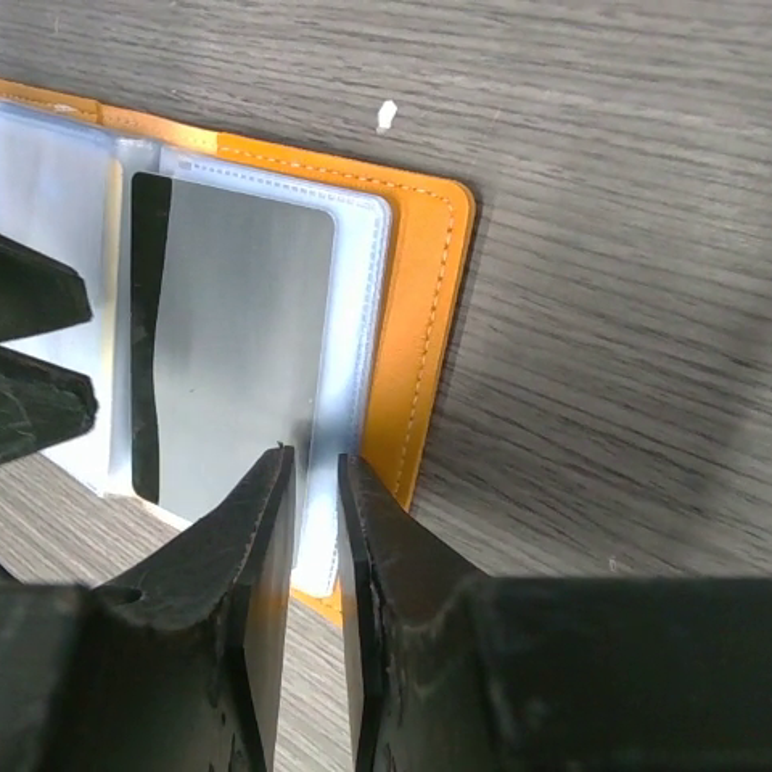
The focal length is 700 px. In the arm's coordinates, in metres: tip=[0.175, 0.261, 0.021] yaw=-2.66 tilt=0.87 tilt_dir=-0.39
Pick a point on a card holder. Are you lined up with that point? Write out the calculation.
Card holder: pixel (412, 205)
Going straight down, the gripper lands at: (321, 461)
Gap right in the image ≈ 0.019 m
Gap up in the image ≈ 0.056 m
Image right, in the arm's axes = (cos(yaw), sin(yaw)) = (cos(-2.66), sin(-2.66)) = (-0.886, -0.463)
Image up, in the arm's axes = (-sin(yaw), cos(yaw)) = (0.463, -0.886)
Move = gap right · image right + gap up · image up = 0.019 · (-0.886, -0.463) + 0.056 · (0.463, -0.886) = (0.009, -0.058) m
Goal = tip + move = (0.175, 0.261) + (0.009, -0.058) = (0.184, 0.203) m
Distance to move = √(0.009² + (-0.058)²) = 0.059 m
Lined up (within 0.02 m)? 0.059 ≥ 0.02, so no
